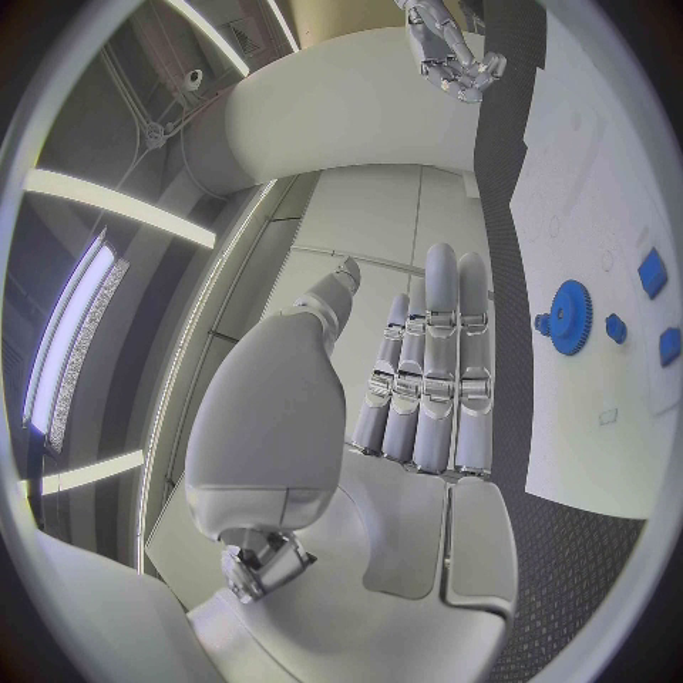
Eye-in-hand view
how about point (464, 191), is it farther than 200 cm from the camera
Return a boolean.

False

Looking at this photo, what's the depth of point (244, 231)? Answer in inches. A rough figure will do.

Point (244, 231) sits about 56 in away.

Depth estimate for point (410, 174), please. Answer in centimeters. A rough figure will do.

It's about 117 cm away.

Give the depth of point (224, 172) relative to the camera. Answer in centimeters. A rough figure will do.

The camera is 118 cm from point (224, 172).

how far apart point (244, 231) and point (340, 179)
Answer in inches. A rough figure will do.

Looks like 34 in.

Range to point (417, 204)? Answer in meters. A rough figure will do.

Approximately 1.09 m.

